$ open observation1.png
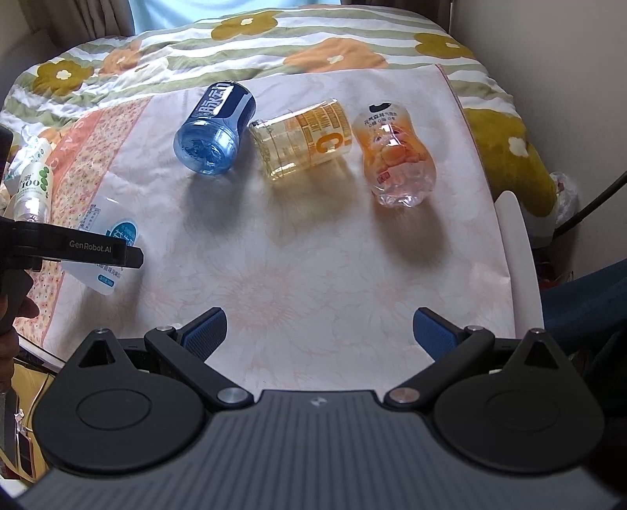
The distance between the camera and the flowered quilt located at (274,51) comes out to 0.73 m.
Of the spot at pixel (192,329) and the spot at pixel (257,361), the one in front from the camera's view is the spot at pixel (192,329).
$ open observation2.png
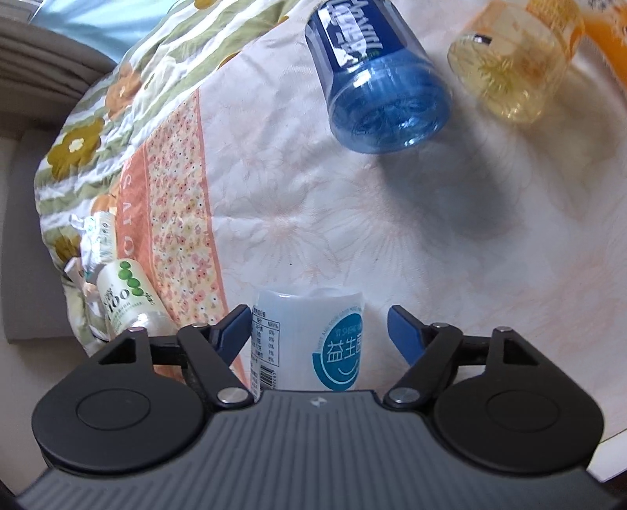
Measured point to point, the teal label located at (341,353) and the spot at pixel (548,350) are 0.12 m apart.
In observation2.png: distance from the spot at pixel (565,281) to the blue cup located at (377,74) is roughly 0.14 m
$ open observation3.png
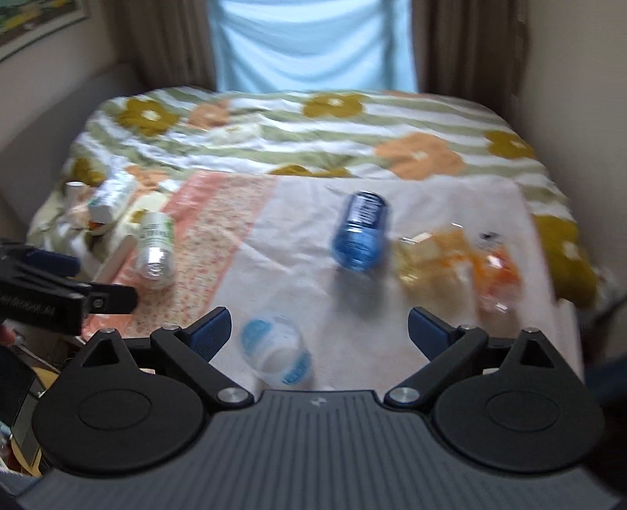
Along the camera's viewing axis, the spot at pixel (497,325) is 0.29 m out.
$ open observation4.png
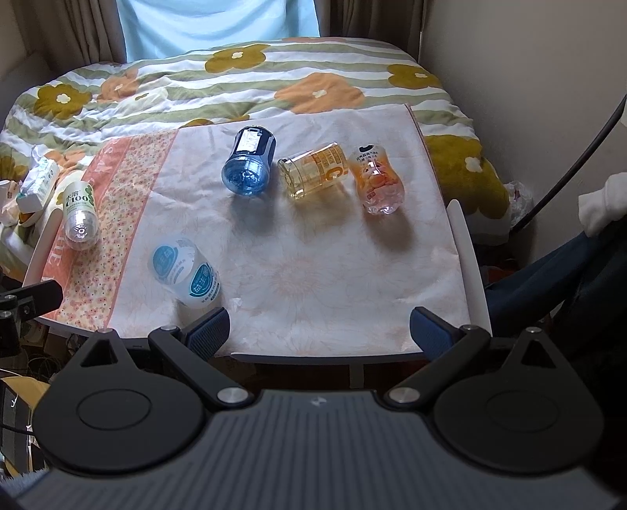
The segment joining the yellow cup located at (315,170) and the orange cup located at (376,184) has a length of 0.08 m.
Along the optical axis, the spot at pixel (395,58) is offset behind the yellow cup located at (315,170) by 0.69 m.
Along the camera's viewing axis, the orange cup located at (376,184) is 0.34 m out.
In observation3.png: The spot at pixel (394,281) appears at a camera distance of 0.35 m.
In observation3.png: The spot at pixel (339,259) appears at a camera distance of 0.36 m.
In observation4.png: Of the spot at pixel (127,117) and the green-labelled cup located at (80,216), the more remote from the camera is the spot at pixel (127,117).
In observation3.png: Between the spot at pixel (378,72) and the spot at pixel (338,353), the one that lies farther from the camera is the spot at pixel (378,72).
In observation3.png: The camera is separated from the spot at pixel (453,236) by 0.31 m.
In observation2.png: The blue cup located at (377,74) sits 0.11 m from the camera.
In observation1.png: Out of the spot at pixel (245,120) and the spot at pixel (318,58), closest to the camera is the spot at pixel (245,120).
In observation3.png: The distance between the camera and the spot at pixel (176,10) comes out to 1.03 m.
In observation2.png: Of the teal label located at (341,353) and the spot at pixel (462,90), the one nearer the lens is the teal label located at (341,353).
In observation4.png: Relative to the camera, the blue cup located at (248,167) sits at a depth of 0.36 m.
